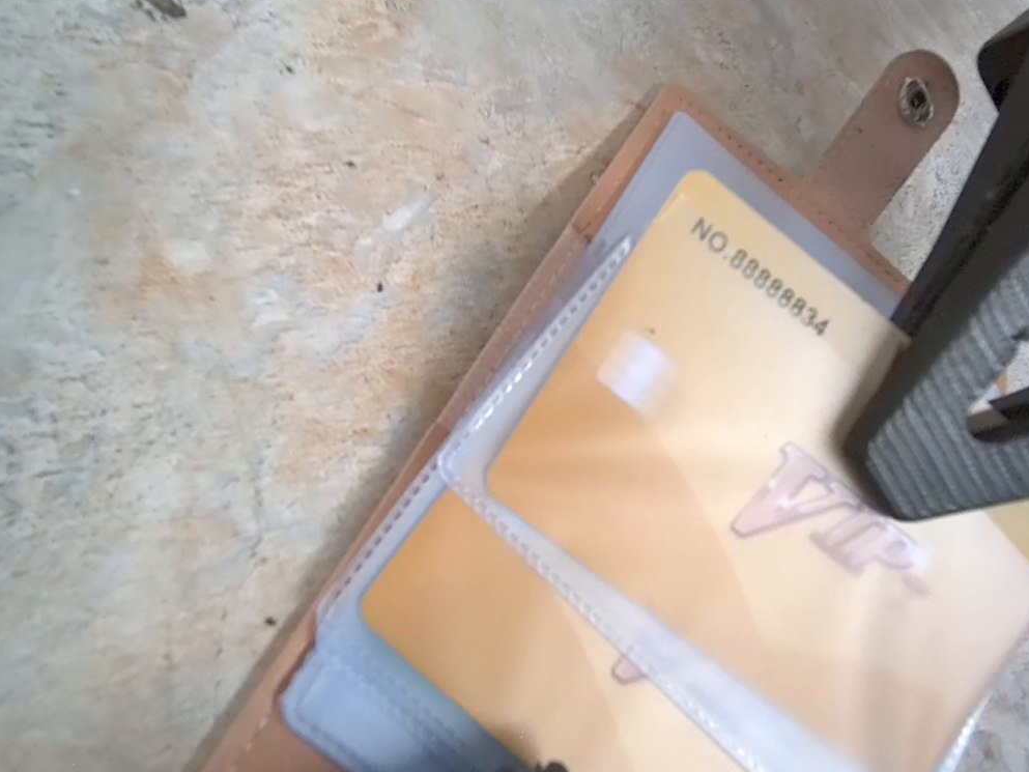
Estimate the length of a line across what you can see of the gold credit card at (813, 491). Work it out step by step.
True size: about 8.0 cm
Opposite edges: (584, 324), (1014, 639)
Apparent size = sqrt((1014 - 584)^2 + (639 - 324)^2) = 533 px
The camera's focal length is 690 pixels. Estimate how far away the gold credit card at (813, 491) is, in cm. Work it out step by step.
Depth = focal length * true size / apparent size = 690 * 8.0 / 533 = 10.4 cm
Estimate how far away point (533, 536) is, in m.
0.099
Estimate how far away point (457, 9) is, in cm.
14.0
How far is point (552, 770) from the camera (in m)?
0.090
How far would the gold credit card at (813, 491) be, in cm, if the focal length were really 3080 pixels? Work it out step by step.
Depth = focal length * true size / apparent size = 3080 * 8.0 / 533 = 46.2 cm
